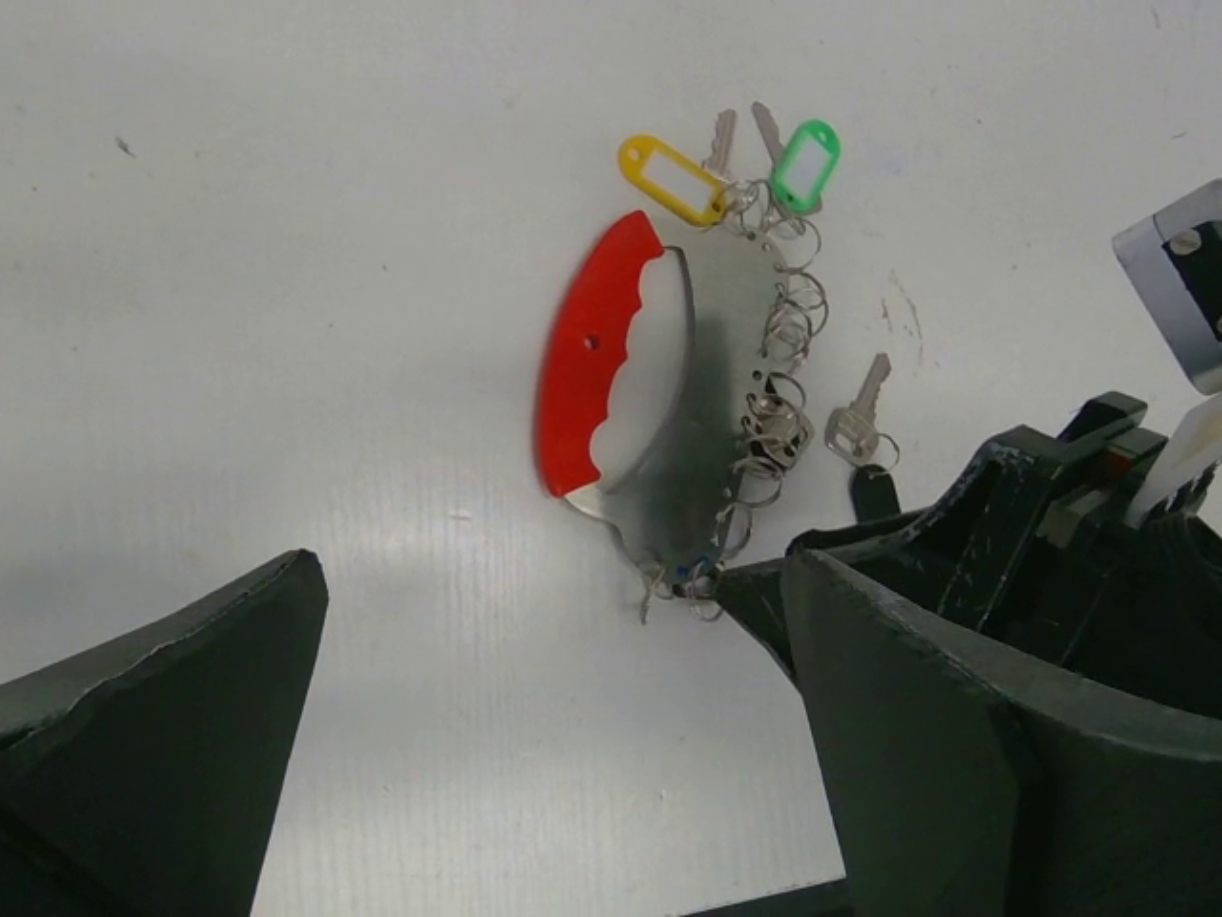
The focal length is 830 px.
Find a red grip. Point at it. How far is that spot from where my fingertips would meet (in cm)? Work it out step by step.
Where the fingertips would meet: at (558, 569), depth ≈ 14.9 cm
Red grip: at (587, 354), depth ≈ 30.9 cm
Forward = object depth − fingertip depth = 30.9 − 14.9 = 16.0 cm
Right of the fingertips ≈ 0.9 cm
Down from the fingertips ≈ -6.0 cm
Distance = √(forward² + right² + down²) = √(16.0² + 0.9² + (-6.0)²) = 17.1 cm
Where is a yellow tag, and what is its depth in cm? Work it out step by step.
Position in the image: (676, 182)
Edge pixels: (621, 147), (722, 212)
Apparent size = √((722 − 621)² + (212 − 147)²) = 120 px
True size ≈ 4.9 cm
Distance = focal length × true size ÷ apparent size = 830 × 4.9 ÷ 120 = 33.9 cm
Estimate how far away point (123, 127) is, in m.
0.267
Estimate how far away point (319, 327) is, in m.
0.281
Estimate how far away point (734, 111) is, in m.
0.350
